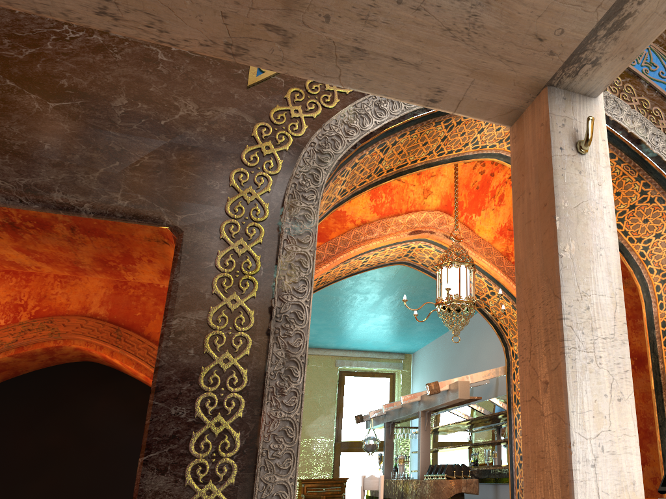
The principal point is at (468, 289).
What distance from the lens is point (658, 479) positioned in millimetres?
7821

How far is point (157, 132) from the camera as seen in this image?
331 cm

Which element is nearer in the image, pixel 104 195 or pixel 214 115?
pixel 104 195

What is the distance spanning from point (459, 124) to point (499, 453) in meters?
6.61

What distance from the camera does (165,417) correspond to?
290 centimetres

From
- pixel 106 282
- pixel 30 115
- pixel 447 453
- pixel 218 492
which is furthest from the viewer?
pixel 447 453

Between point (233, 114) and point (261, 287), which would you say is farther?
point (233, 114)

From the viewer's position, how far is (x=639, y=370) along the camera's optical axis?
8.25m

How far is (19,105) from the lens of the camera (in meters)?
3.06

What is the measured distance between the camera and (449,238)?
7512mm

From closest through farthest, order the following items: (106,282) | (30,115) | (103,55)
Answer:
1. (30,115)
2. (103,55)
3. (106,282)

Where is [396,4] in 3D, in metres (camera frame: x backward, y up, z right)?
(-1.40, 0.72, -0.19)

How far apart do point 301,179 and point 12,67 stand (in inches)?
65.3

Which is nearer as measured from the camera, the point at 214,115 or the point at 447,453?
the point at 214,115

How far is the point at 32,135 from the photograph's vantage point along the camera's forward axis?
9.98 ft

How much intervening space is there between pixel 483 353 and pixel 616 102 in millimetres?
6768

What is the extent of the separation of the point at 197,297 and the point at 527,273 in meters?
2.24

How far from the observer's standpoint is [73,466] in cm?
591

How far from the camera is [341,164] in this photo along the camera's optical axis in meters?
3.78

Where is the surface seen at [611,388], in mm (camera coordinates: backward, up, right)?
(-1471, -263, 388)

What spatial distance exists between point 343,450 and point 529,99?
13.3 meters

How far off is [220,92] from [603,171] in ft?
9.43

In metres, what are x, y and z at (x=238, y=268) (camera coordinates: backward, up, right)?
(-3.27, 0.12, -1.35)
